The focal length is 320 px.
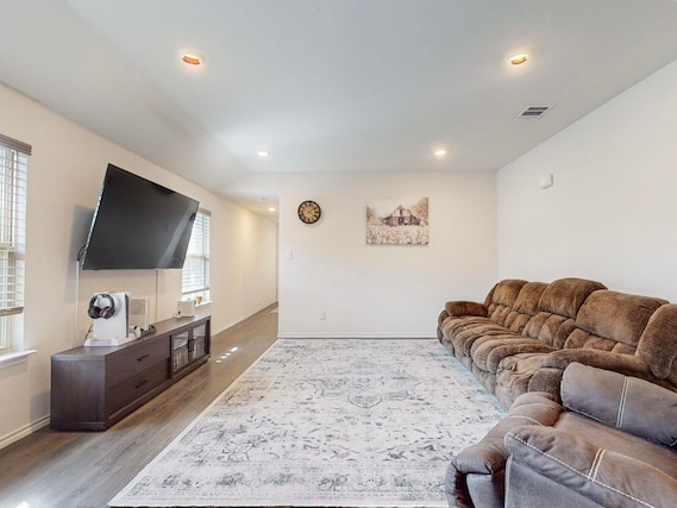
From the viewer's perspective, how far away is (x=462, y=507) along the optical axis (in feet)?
3.91

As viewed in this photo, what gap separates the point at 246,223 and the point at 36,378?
4.59m

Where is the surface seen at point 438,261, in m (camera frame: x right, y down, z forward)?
(1.51, 0.11, 4.82)

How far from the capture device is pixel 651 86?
2282 mm

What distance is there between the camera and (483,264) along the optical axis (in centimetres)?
480

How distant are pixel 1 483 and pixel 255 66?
280cm

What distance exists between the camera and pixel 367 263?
192 inches

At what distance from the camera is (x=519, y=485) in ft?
3.29

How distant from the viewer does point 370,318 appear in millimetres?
4857

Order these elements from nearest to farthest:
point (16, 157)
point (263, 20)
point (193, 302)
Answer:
point (263, 20) → point (16, 157) → point (193, 302)

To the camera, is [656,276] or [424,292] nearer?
[656,276]

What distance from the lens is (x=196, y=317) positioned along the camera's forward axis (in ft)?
12.6

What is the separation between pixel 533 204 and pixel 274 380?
3575 millimetres

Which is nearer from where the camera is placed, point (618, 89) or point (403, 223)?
point (618, 89)

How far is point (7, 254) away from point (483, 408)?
3540 millimetres

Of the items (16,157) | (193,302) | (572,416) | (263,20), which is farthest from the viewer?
(193,302)

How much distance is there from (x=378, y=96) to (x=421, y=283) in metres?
2.93

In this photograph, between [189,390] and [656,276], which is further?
[189,390]

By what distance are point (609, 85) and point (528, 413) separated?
2548 millimetres

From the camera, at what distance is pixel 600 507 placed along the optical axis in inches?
34.3

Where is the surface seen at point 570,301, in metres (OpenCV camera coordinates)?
(1.96, 0.40, 2.67)

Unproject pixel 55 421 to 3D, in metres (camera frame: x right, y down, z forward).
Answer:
(-1.95, 1.16, 2.30)

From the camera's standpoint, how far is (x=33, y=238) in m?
2.31
